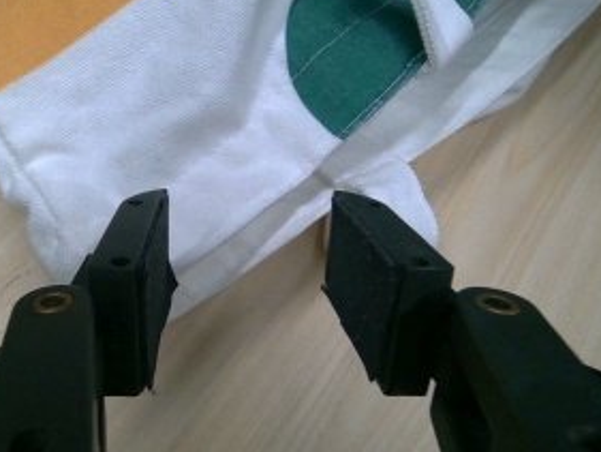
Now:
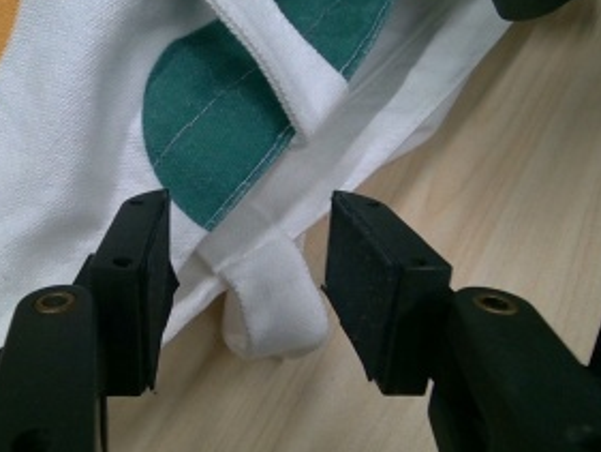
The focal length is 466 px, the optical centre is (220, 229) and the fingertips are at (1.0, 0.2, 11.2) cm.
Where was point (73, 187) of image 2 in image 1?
[229, 84]
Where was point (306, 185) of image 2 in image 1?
[414, 121]
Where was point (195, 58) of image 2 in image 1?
out of view
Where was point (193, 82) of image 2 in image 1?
[332, 9]
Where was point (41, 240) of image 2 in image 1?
[193, 130]
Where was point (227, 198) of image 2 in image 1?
[361, 112]
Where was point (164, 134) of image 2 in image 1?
[305, 51]
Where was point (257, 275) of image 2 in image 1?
[378, 186]
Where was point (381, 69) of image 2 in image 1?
[474, 35]
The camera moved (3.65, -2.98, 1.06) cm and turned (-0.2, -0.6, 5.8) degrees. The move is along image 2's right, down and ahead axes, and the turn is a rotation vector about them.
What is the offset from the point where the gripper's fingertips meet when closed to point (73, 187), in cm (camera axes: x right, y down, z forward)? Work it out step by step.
Match in image 1: (229, 84)
Lens distortion: small
Corrected for the turn = (229, 84) rotated by (0.2, 0.6, -5.8) degrees = (219, 82)
Parallax in x = 219 - 73 = 146 px
Pixels from centre = 219 - 220 = -1 px
Depth = (focal length * move right - pixels from centre * move ahead) / parallax = (466 * 3.65 - (-1) * 1.06) / 146 = (1700.9 - (-1.06)) / 146 = 1701.96 / 146 = 11.7 cm
Right of the camera = (x - centre x) * depth / focal length = (73 - 220) * 11.7 / 466 = -3.7 cm
Down from the camera = (y - centre y) * depth / focal length = (187 - 229) * 11.7 / 466 = -1.1 cm
From the fingertips = (right, down, depth) - fingertips = (-3.7, -1.1, 11.7) - (1.0, 0.2, 11.2) = (-4.7, -1.3, 0.5) cm
Would closing now pinch that exact spot? maybe
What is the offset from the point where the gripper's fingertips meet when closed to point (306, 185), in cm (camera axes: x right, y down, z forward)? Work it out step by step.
Match in image 1: (414, 121)
Lens distortion: small
Corrected for the turn = (414, 121) rotated by (0.2, 0.6, -5.8) degrees = (408, 99)
Parallax in x = 408 - 306 = 102 px
Pixels from centre = 408 - 220 = 188 px
Depth = (focal length * move right - pixels from centre * move ahead) / parallax = (466 * 3.65 - 188 * 1.06) / 102 = (1700.9 - 199.28) / 102 = 1501.62 / 102 = 14.7 cm
Right of the camera = (x - centre x) * depth / focal length = (306 - 220) * 14.7 / 466 = 2.7 cm
Down from the camera = (y - centre y) * depth / focal length = (185 - 229) * 14.7 / 466 = -1.4 cm
From the fingertips = (right, down, depth) - fingertips = (2.7, -1.4, 14.7) - (1.0, 0.2, 11.2) = (1.7, -1.6, 3.5) cm
Would closing now pinch that exact spot? no
